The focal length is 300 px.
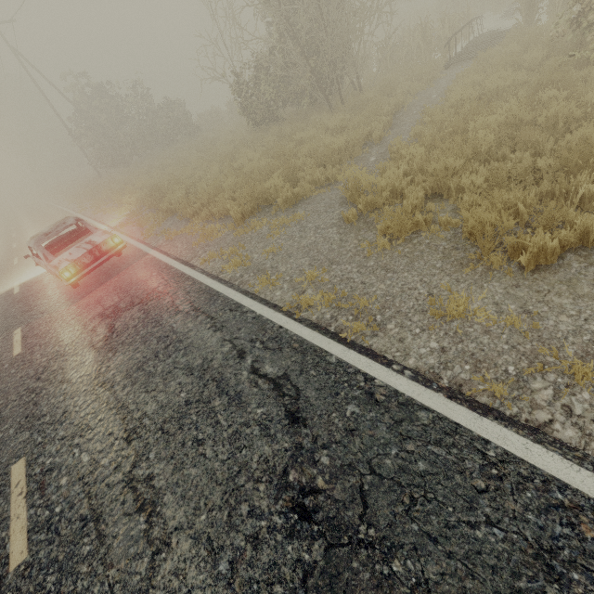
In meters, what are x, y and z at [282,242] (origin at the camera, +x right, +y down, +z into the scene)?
(-0.31, -1.17, 6.38)

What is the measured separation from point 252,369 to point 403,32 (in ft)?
76.0

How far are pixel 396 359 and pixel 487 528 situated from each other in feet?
5.20

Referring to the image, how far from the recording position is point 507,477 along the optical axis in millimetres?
2146

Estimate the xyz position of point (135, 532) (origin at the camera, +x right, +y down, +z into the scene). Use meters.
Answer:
(-1.48, 2.15, 2.71)

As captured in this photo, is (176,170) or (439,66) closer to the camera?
(439,66)

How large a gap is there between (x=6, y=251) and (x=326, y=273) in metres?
21.0

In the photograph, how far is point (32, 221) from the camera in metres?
22.8

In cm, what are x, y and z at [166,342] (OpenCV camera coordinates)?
(-210, 74, 479)

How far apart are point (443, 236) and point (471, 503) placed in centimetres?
359

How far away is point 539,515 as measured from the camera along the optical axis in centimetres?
195

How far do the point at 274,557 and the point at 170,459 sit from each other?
1506 millimetres

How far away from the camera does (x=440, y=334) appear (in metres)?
3.38

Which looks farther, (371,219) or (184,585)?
(371,219)

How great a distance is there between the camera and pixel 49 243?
360 inches

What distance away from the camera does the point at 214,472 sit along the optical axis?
2879 mm

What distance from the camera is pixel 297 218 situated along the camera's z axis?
6863 mm

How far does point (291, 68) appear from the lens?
13.0 metres

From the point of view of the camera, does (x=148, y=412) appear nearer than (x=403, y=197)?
Yes

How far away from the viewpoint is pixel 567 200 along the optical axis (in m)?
4.25

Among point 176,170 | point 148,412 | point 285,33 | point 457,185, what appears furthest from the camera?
point 176,170

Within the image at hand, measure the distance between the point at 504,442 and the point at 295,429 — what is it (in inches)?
69.2

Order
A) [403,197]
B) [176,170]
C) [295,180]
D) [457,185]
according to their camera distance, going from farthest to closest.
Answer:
[176,170], [295,180], [403,197], [457,185]
